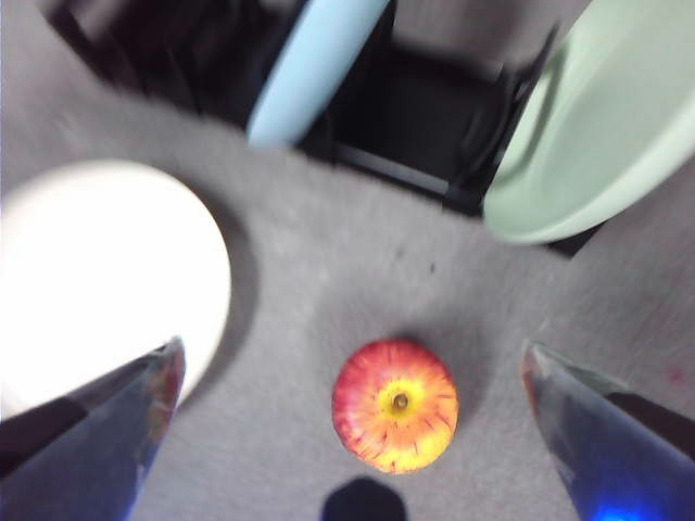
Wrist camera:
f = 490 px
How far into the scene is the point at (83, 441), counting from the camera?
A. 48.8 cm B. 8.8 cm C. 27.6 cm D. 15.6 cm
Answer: B.
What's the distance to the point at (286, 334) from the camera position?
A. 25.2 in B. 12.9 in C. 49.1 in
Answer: B.
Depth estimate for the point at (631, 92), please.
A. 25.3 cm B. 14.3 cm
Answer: A.
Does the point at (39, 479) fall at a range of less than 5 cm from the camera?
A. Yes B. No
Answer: B.
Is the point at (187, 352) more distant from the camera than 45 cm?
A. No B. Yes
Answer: A.
